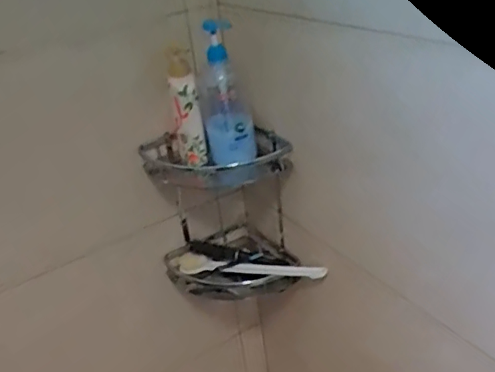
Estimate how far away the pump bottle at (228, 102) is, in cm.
98.7
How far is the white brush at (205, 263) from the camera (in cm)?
103.3
